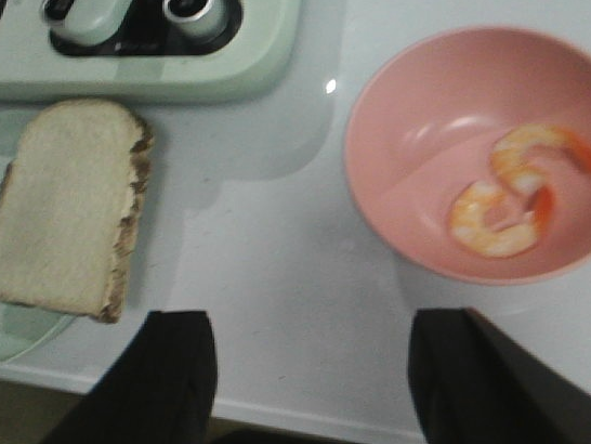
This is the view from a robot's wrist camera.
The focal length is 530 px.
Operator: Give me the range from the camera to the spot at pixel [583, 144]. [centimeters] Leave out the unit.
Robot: 27.2
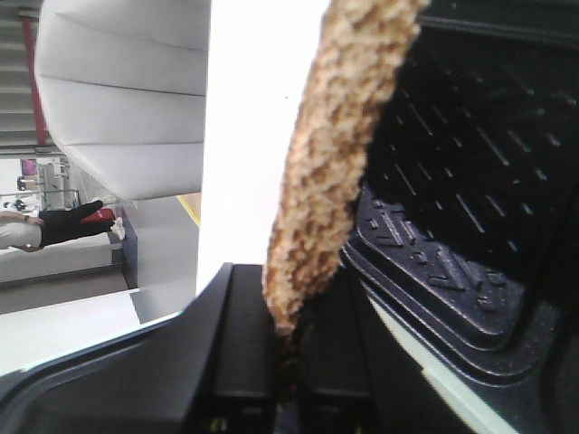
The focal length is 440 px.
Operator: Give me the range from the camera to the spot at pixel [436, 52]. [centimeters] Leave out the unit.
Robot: 17.2
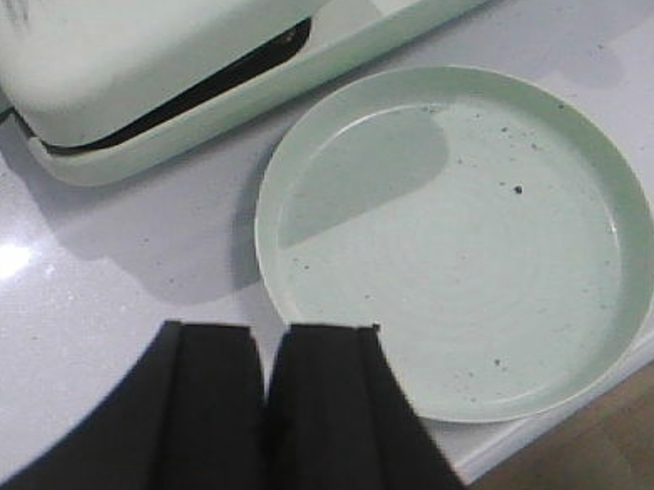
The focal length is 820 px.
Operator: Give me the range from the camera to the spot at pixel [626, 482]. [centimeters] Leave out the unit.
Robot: 113.2
